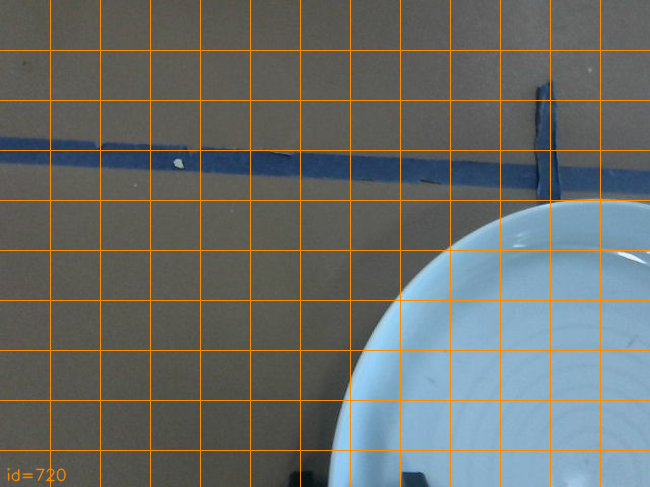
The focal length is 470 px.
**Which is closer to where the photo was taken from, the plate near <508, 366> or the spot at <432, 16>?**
The plate near <508, 366>

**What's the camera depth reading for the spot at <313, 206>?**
Approximately 17.2 cm

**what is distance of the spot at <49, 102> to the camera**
Approximately 17.0 cm

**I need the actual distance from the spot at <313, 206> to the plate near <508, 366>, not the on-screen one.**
Approximately 8.7 cm

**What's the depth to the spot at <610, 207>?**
Approximately 16.0 cm

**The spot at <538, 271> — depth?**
Approximately 16.5 cm

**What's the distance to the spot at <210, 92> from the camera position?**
Approximately 17.6 cm

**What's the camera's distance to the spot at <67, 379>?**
Approximately 15.4 cm

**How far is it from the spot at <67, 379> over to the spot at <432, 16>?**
Approximately 19.1 cm

